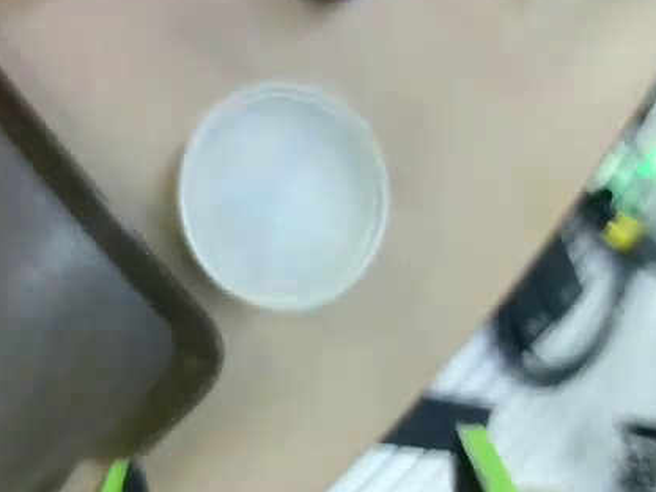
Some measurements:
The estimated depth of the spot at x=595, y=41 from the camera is forty-three centimetres.
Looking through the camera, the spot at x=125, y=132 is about twenty-nine centimetres away.
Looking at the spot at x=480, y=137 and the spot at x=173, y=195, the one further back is the spot at x=480, y=137.
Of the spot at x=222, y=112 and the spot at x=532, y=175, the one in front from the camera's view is the spot at x=222, y=112.
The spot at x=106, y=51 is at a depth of twenty-eight centimetres.
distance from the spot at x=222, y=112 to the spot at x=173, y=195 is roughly five centimetres
